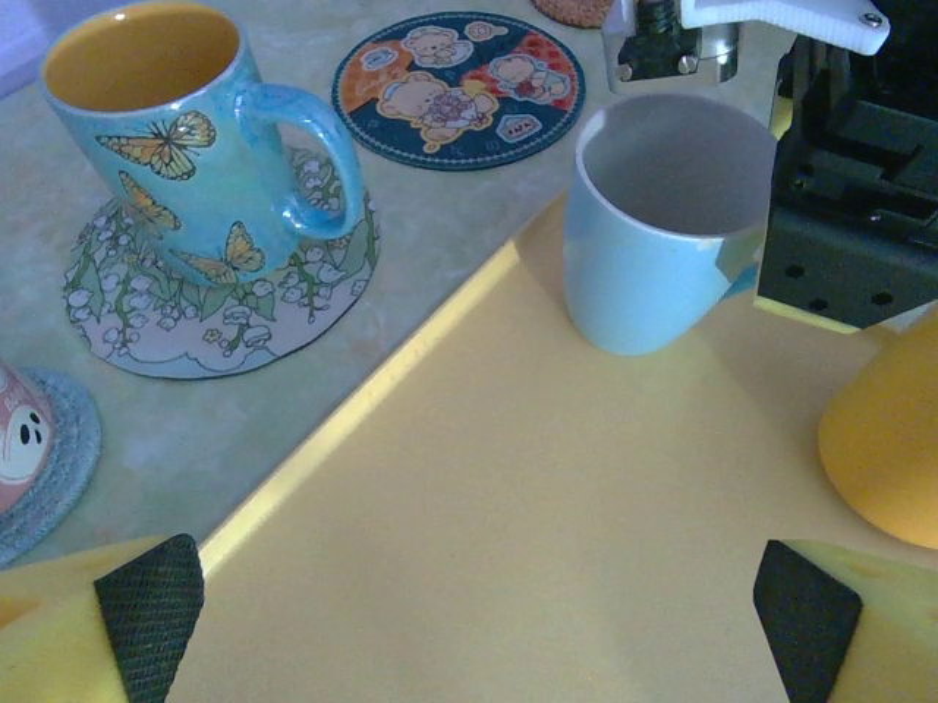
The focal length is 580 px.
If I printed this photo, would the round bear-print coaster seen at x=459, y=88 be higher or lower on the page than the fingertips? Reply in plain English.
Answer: The round bear-print coaster seen at x=459, y=88 is higher in the photo.
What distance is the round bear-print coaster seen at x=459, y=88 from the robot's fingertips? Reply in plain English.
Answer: Roughly 15.1 inches.
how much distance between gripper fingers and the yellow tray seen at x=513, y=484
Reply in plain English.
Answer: About 6.7 inches from the yellow tray.
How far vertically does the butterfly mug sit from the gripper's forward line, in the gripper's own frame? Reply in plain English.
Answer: Target offset 1.5 inches up.
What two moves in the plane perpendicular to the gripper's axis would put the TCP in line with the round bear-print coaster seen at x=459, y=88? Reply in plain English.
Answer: Go 0.6 inches left and 1.4 inches up.
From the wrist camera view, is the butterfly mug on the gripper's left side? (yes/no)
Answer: Yes
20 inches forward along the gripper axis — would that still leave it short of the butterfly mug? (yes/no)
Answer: No
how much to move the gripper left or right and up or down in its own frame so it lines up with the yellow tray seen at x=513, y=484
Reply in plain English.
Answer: The gripper should go 0.7 inches right and 4.2 inches down.
